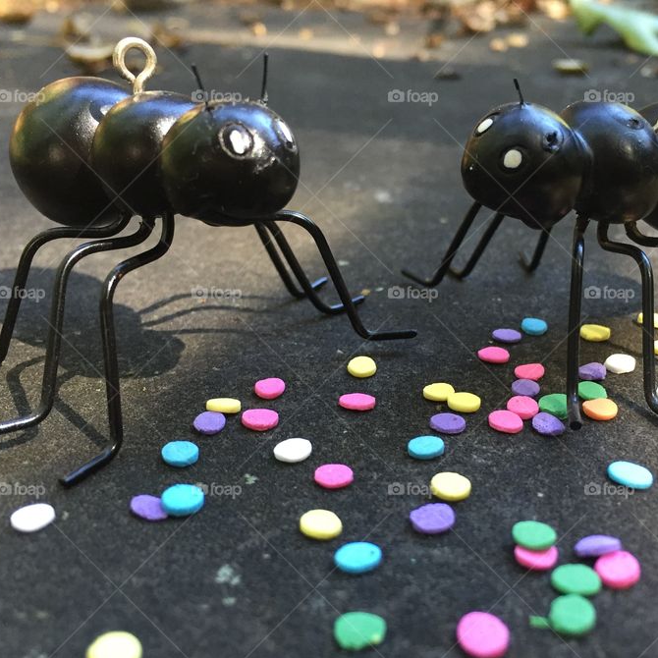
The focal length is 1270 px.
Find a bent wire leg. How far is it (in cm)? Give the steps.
Pixel: (112, 350)
Edge pixels: (79, 481), (163, 216)
Apparent span = √((163 - 79)² + (481 - 216)²) = 278 px
Real span ≈ 4.0 cm
Depth = focal length × real span / apparent span = 1270 × 4.0 / 278 = 18.3 cm
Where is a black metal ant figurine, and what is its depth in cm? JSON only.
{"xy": [147, 179], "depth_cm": 18.5}
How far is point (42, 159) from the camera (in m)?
0.19
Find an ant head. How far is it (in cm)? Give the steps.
Pixel: (524, 163)
Edge pixels: (475, 126), (575, 201)
Apparent span = √((575 - 475)² + (201 - 126)²) = 125 px
Real span ≈ 1.8 cm
Depth = focal length × real span / apparent span = 1270 × 1.8 / 125 = 18.3 cm
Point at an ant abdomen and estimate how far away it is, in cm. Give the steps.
Pixel: (64, 149)
Edge pixels: (60, 222), (68, 79)
Apparent span = √((68 - 60)² + (222 - 79)²) = 143 px
Real span ≈ 2.2 cm
Depth = focal length × real span / apparent span = 1270 × 2.2 / 143 = 19.5 cm
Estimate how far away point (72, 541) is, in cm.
16.8
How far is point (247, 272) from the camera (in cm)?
24.2
